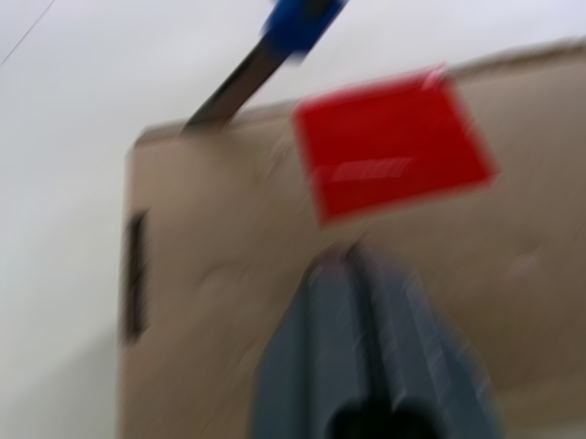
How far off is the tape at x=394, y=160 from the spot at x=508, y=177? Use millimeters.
28 mm.
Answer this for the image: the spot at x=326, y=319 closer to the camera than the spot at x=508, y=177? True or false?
True.
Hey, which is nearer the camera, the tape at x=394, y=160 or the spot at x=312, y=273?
The spot at x=312, y=273.
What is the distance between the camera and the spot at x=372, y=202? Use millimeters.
114 mm.
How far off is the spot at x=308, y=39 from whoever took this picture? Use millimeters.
126 mm.
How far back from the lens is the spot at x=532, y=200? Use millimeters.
107 mm.
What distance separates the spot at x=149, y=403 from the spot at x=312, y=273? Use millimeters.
44 mm.
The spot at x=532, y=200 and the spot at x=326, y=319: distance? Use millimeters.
69 mm.
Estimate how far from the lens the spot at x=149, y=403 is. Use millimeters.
93 mm.
